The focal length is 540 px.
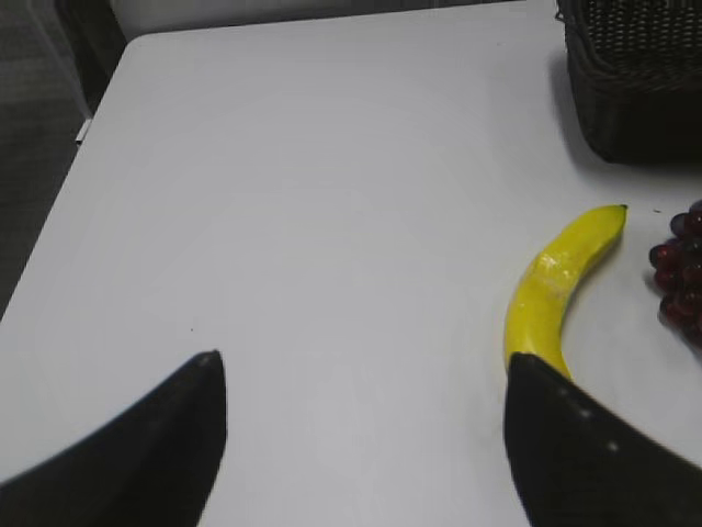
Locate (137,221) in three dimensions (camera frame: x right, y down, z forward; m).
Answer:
(-0.186, -0.023, 0.465)

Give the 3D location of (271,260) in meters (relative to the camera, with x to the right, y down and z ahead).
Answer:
(-0.066, 0.010, 0.430)

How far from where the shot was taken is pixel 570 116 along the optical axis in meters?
0.512

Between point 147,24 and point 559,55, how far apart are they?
1.586 feet

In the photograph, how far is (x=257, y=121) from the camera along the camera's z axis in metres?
0.541

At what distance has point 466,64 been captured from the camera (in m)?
0.577

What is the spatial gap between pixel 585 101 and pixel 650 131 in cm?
5.4

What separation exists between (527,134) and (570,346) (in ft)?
0.716

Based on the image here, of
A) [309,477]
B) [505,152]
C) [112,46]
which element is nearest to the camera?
[309,477]

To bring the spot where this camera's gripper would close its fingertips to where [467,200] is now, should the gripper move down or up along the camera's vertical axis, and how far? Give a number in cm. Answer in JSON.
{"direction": "up", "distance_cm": 7.3}

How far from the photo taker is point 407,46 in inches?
23.85

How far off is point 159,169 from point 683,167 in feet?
1.518

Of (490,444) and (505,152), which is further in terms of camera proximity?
(505,152)

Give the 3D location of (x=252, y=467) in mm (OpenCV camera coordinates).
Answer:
(-62, 134, 333)

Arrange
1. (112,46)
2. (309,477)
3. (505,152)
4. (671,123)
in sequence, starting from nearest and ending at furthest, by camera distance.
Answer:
(309,477), (671,123), (505,152), (112,46)

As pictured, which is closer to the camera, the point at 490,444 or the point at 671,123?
the point at 490,444

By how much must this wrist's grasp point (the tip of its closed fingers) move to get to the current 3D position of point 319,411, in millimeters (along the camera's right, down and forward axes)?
(-25, 74, 231)

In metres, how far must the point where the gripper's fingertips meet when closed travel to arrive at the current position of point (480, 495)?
0.235

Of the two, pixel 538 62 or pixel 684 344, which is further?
pixel 538 62

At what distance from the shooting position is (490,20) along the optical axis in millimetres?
627

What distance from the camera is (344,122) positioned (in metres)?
0.530

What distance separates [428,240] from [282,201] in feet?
0.435

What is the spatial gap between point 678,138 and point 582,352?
0.187 meters

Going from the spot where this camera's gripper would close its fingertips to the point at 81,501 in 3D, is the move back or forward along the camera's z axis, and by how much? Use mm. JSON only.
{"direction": "back", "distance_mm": 55}

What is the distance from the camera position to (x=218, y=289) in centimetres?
41.6

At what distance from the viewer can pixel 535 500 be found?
10.3cm

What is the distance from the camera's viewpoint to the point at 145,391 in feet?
1.207
